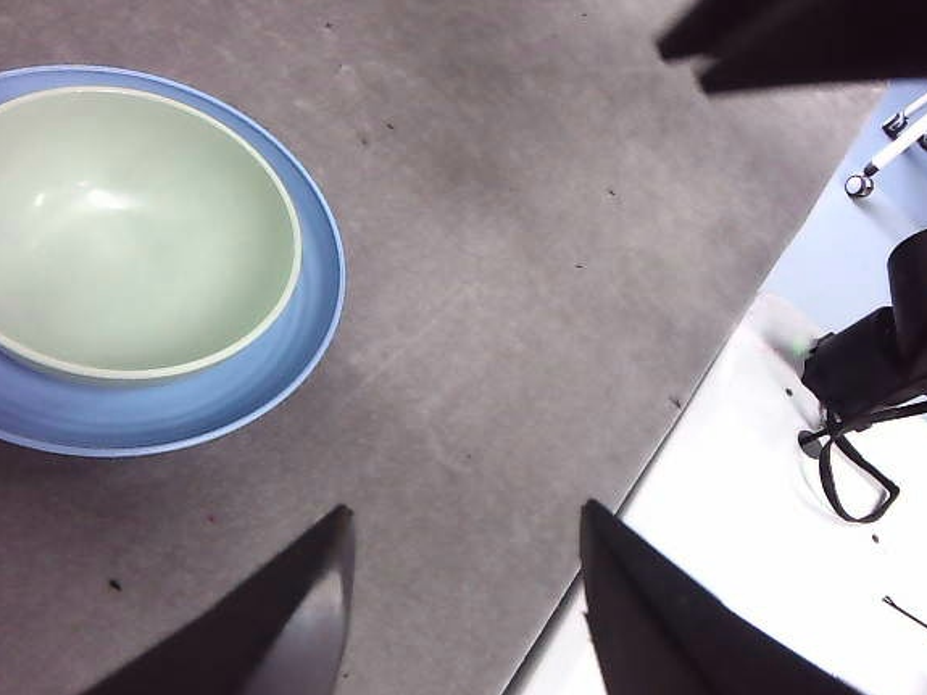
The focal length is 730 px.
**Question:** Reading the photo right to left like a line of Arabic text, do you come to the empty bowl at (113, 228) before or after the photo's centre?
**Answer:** after

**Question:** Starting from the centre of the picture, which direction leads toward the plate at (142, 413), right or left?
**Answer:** left

